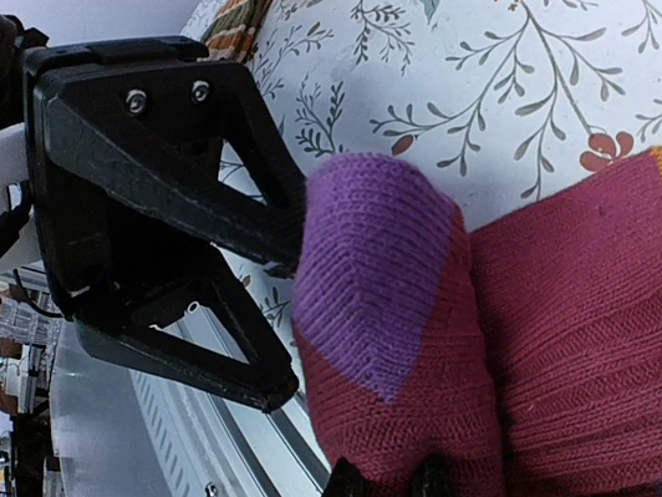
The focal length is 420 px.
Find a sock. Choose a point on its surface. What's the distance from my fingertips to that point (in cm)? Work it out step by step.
Where the fingertips would meet: pixel (389, 473), depth: about 9.3 cm
Sock: pixel (386, 320), depth: about 8.5 cm
Forward = object depth - fingertip depth = 8.5 - 9.3 = -0.8 cm
Right of the fingertips: about -0.1 cm
Down from the fingertips: about -3.9 cm
Straight-line distance = sqrt(forward^2 + right^2 + down^2) = sqrt((-0.8)^2 + (-0.1)^2 + (-3.9)^2) = 4.0 cm
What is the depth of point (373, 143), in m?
0.17
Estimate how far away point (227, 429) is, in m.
0.18
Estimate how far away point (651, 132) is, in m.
0.10
